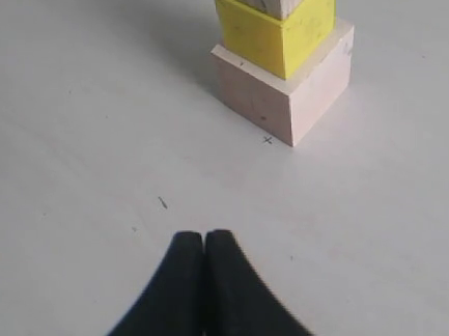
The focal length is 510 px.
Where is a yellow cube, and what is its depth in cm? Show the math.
Pixel: (278, 46)
Edges: (223, 38), (335, 17)
Size in pixels = √((335 − 223)² + (38 − 17)²) = 114 px
True size ≈ 8.4 cm
Depth = focal length × true size ÷ size in pixels = 510 × 8.4 ÷ 114 = 37.6 cm
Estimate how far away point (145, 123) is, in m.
0.49
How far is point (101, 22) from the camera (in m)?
0.57
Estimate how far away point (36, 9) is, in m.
0.60
